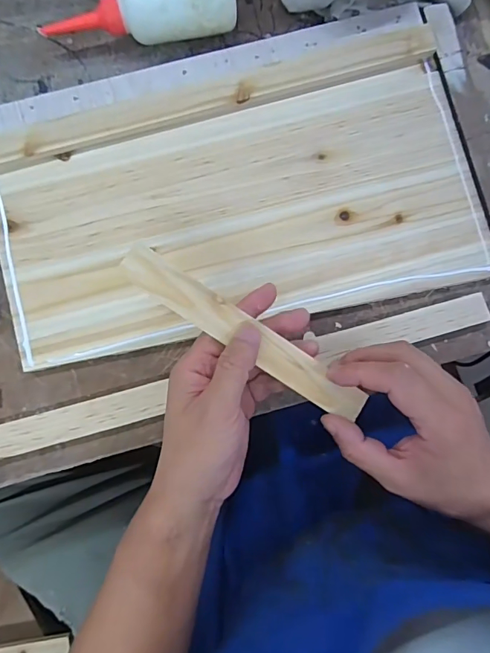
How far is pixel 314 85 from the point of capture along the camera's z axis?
40.3 cm

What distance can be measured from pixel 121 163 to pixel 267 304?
18.9 centimetres

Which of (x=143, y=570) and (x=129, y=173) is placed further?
(x=129, y=173)

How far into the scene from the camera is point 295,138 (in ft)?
1.31

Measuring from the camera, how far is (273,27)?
0.42 m

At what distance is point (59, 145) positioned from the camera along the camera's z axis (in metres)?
0.38

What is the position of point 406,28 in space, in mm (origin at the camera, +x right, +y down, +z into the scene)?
(152, -280, 406)

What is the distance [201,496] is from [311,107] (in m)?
0.34

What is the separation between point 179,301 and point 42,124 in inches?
8.54

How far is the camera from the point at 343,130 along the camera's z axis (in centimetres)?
40.5

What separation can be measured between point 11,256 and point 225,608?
0.38 meters

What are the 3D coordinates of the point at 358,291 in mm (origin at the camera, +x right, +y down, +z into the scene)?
(102, -32, 396)

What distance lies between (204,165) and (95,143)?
0.10 m

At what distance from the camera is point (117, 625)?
30.6 cm

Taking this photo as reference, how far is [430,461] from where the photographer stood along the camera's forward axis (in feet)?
0.95

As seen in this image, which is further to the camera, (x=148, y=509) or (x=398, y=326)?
(x=398, y=326)

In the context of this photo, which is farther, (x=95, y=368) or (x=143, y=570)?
(x=95, y=368)

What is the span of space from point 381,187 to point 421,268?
0.08 m

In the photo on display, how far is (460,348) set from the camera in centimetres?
40.4

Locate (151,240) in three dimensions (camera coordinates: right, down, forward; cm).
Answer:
(-8.2, -7.5, 38.6)

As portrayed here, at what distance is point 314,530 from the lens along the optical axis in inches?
16.18
